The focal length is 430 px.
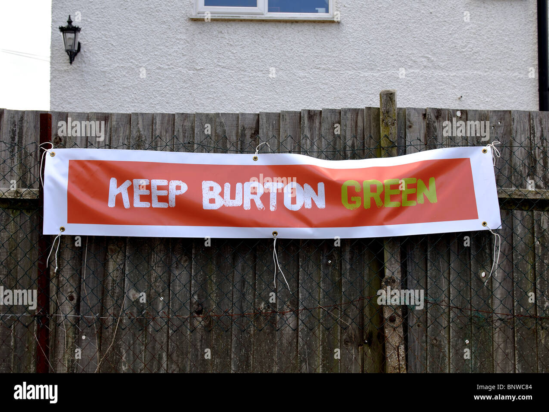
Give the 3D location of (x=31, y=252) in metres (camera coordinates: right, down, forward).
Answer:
(-1.81, 0.35, 3.21)

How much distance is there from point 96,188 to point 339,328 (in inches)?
80.6

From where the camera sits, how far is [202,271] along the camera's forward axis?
3.22 m

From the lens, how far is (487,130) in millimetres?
3359

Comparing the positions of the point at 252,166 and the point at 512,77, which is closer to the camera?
the point at 252,166

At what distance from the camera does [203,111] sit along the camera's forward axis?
5.24 m

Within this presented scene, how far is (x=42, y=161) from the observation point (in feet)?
10.6

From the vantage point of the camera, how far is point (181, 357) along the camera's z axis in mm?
3177

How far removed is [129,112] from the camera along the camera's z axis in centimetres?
531

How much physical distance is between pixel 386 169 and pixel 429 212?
0.44m

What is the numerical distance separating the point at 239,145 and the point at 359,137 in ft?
3.04

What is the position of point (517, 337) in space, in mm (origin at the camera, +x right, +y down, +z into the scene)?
(1802, 976, 3217)

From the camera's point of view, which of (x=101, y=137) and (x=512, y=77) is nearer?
(x=101, y=137)

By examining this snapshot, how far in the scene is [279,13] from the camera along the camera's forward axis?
5375mm

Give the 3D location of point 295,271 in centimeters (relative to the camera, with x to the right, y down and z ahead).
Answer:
(16, 49, 324)

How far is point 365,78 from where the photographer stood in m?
5.34

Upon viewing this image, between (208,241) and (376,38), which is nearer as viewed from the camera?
(208,241)

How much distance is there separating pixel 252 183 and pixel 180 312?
1.09m

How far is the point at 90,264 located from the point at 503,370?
3.16 meters

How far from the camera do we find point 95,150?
124 inches

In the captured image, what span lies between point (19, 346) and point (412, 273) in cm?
294
